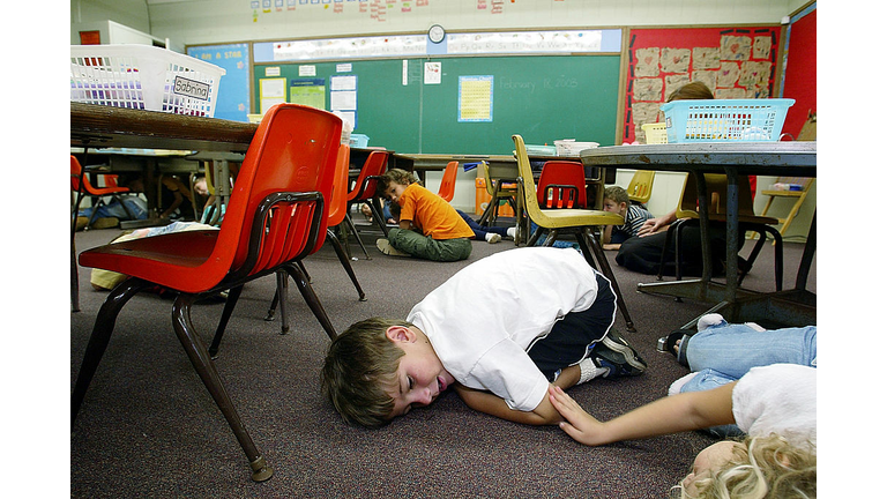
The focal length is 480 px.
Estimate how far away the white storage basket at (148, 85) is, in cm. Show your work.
Edges: (70, 69), (219, 86)
Real span ≈ 30.5 cm
Span in the image = √((219 − 70)² + (86 − 69)²) = 150 px
Distance = focal length × real span ÷ span in the image = 480 × 30.5 ÷ 150 = 97.6 cm
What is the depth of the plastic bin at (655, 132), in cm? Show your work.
Edges: (641, 130), (667, 130)
Real span ≈ 10.5 cm
Span in the image = 667 − 641 = 26 px
Distance = focal length × real span ÷ span in the image = 480 × 10.5 ÷ 26 = 193.8 cm
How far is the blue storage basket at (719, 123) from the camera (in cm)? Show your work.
Edges: (659, 108), (793, 105)
Real span ≈ 39.8 cm
Span in the image = √((793 − 659)² + (108 − 105)²) = 134 px
Distance = focal length × real span ÷ span in the image = 480 × 39.8 ÷ 134 = 142.6 cm
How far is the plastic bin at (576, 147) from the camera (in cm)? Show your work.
Edges: (554, 145), (599, 145)
Real span ≈ 37.9 cm
Span in the image = 599 − 554 = 45 px
Distance = focal length × real span ÷ span in the image = 480 × 37.9 ÷ 45 = 404.3 cm
